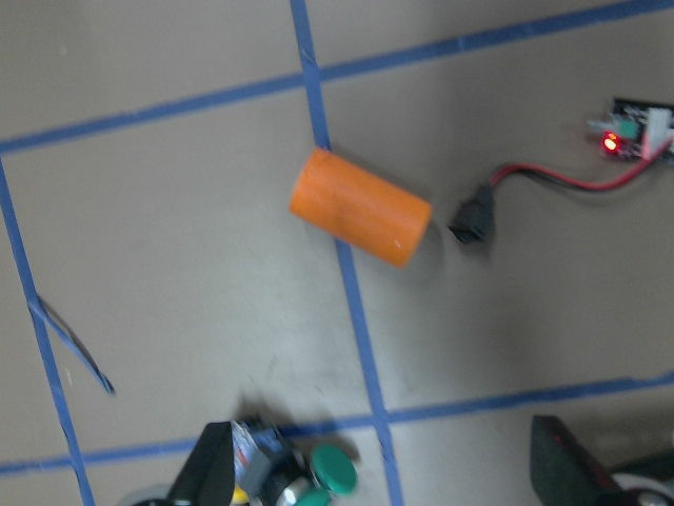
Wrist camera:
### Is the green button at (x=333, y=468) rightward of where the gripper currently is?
No.

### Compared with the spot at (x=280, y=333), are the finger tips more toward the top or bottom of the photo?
Bottom.

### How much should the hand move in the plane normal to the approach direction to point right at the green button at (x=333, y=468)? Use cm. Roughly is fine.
Left 2 cm, down 11 cm.

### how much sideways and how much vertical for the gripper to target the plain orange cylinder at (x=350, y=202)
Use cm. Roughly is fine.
Left 1 cm, up 7 cm.

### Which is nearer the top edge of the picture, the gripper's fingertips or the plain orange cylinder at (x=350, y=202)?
The plain orange cylinder at (x=350, y=202).

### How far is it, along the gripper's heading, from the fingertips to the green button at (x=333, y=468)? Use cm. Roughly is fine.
Around 17 cm.

